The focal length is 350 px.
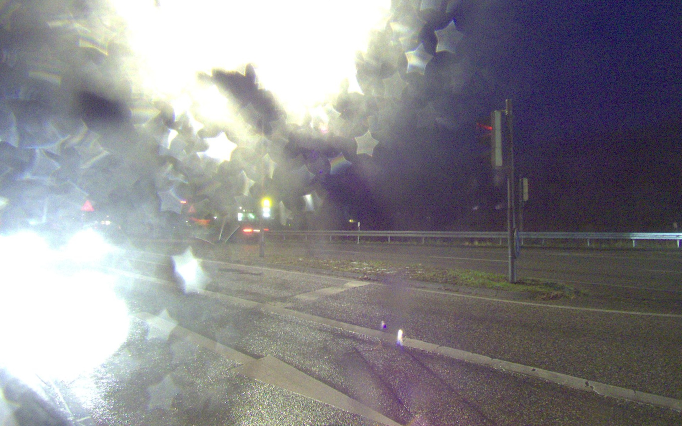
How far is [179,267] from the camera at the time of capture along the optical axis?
10749 mm

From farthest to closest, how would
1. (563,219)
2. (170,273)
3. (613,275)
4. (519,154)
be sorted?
(563,219) → (170,273) → (613,275) → (519,154)

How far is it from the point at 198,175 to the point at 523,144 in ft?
98.7

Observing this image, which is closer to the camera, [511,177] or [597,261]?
[511,177]

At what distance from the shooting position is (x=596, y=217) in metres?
25.3

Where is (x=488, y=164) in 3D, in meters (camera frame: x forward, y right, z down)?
(7.44, 3.21, -0.97)

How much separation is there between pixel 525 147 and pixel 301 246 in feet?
46.5

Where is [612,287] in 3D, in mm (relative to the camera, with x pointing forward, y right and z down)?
(6839, 5348, 1412)

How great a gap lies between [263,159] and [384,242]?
1239 centimetres

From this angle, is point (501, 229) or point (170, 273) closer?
point (170, 273)

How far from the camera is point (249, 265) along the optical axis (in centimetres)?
1112

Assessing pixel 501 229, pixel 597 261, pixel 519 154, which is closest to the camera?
pixel 519 154

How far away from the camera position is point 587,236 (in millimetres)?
17431

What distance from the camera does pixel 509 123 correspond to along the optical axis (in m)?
7.20

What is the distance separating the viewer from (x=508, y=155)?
7.12 m

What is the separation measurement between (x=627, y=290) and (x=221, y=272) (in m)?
9.05

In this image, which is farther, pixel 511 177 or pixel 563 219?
pixel 563 219

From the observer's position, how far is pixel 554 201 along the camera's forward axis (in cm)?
2441

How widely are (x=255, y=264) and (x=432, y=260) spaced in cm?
578

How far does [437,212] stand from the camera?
25.0 metres

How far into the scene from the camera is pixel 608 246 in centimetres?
1717

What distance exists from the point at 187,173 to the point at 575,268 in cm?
3039

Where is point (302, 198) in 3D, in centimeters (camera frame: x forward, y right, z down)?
(4585, -427, -170)
